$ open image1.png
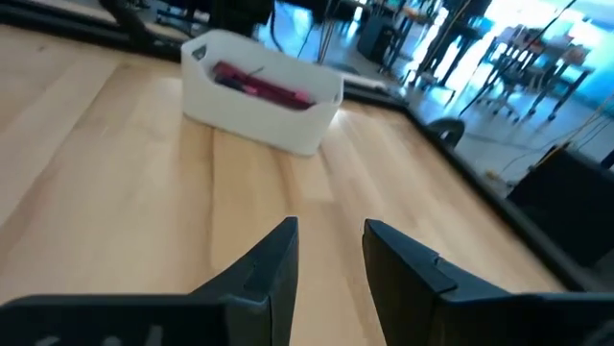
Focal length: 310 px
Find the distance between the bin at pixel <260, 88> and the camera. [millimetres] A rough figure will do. 456
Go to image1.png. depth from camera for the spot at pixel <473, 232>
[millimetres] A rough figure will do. 387
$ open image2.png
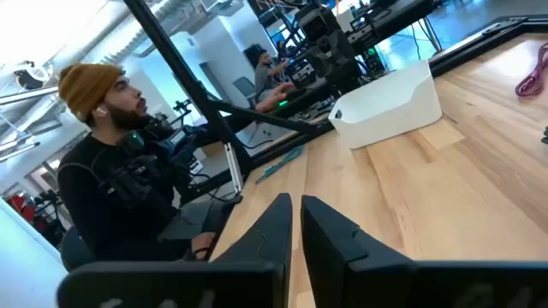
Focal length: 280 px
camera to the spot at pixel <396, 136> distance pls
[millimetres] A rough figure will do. 516
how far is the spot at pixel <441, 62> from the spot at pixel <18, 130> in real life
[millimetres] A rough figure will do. 4873
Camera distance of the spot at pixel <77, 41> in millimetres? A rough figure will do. 3461
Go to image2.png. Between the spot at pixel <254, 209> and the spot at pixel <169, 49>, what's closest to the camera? spot at pixel <254, 209>
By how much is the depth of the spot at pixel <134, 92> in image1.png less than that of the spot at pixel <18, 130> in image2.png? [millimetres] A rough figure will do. 3298
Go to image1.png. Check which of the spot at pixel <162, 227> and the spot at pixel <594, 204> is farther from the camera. spot at pixel <594, 204>
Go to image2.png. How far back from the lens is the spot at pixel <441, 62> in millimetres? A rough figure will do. 665
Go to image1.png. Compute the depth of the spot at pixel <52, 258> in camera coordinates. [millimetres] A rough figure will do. 202
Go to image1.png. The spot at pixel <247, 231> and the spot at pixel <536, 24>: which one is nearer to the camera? spot at pixel <247, 231>
